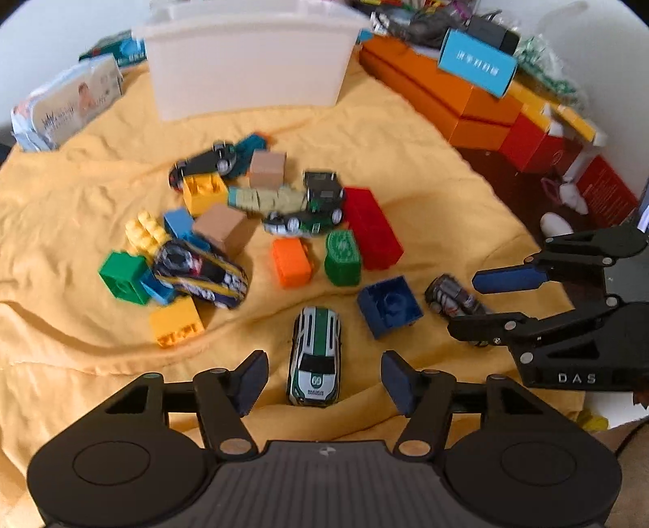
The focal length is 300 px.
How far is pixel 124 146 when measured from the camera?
270mm

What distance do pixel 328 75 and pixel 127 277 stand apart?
12.89 inches

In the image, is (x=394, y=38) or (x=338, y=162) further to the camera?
(x=394, y=38)

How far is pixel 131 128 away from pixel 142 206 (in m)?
0.168

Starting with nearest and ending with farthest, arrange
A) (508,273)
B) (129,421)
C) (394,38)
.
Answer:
1. (129,421)
2. (508,273)
3. (394,38)

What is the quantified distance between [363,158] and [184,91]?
0.743 feet

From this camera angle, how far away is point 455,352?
195 millimetres

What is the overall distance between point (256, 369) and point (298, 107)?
35.3cm

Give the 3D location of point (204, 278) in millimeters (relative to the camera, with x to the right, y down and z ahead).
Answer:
(-72, -6, 173)

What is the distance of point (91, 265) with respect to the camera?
0.622 ft

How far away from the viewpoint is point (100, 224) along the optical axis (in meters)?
0.210

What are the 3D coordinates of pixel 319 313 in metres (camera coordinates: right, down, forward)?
(-0.003, 0.015, 0.178)

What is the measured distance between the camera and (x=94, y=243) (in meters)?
0.199

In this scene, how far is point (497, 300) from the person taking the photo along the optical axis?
225 millimetres

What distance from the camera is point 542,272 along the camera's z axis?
0.161m

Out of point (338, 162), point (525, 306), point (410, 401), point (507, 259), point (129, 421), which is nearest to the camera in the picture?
point (129, 421)

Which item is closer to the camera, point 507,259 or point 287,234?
point 287,234

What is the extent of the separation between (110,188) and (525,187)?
20.86 inches

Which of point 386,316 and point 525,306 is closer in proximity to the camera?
point 386,316

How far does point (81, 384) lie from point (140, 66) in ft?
1.767

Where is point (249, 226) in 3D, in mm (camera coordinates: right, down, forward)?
(-59, -49, 232)

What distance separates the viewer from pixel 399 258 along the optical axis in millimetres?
217

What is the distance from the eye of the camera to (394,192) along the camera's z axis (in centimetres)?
27.6
